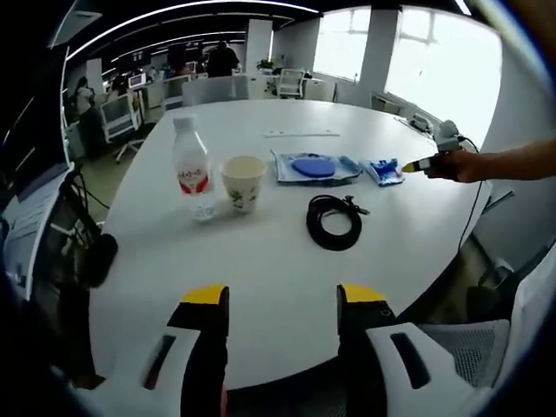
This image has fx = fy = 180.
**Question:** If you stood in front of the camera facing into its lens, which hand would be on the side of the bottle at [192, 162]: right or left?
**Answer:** Right

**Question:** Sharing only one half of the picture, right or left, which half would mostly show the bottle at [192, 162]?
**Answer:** Left

